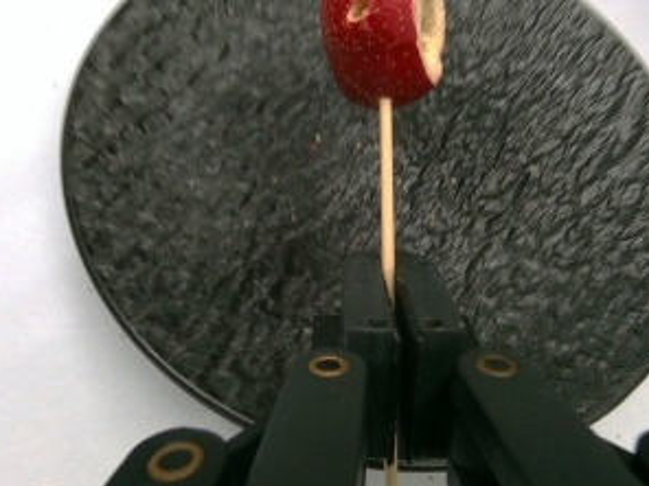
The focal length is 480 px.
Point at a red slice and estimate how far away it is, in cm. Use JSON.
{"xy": [382, 33], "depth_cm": 8.8}
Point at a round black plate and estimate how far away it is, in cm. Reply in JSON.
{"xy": [220, 145], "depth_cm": 15.6}
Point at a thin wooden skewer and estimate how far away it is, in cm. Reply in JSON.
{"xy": [391, 233], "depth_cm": 9.6}
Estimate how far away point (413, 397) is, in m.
0.08
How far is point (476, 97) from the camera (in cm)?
18.3
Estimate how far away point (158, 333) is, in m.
0.12
